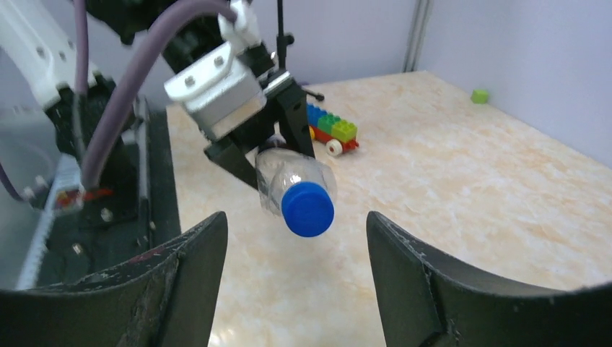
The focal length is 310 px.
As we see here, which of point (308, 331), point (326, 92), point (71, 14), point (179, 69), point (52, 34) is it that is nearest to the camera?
point (179, 69)

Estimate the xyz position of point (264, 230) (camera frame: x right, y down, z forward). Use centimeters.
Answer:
(-5.5, 7.1, 40.9)

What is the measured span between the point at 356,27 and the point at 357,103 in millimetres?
237

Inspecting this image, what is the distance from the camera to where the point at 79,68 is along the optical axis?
22.1 cm

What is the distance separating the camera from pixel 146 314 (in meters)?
0.069

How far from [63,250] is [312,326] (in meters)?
0.304

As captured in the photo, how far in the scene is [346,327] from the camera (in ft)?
1.020

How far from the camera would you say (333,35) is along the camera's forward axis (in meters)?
0.795

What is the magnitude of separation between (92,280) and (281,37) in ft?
1.843

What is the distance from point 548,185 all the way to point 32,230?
2.452ft

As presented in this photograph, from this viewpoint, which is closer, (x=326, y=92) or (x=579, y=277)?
(x=579, y=277)

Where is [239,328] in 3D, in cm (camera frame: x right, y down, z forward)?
(-6.6, 15.2, 30.8)

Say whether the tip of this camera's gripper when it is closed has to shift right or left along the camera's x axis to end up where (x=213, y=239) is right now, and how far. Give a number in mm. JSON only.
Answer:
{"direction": "left", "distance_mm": 32}

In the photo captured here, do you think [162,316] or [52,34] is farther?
[52,34]

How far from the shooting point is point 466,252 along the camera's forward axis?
15.25 inches

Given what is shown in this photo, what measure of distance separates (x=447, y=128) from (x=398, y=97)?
6.25 inches

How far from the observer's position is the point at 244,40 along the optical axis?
6.51 inches

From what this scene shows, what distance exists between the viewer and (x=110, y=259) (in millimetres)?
362

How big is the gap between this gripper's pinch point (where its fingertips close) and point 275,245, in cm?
25.4

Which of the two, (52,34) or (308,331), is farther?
(52,34)

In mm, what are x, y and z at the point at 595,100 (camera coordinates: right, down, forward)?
(507, -131, 540)

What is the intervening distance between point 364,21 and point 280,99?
0.689 meters

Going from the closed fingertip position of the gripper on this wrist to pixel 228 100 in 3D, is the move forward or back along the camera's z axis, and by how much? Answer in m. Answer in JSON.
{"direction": "forward", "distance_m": 0.022}

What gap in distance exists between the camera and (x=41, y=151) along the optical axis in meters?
0.526

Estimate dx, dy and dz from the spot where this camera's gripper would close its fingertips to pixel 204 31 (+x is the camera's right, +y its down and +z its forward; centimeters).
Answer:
(-7.9, -13.8, 10.4)

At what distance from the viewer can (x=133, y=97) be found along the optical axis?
115mm

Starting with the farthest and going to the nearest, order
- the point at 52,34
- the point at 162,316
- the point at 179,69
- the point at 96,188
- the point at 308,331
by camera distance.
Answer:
1. the point at 96,188
2. the point at 52,34
3. the point at 308,331
4. the point at 179,69
5. the point at 162,316
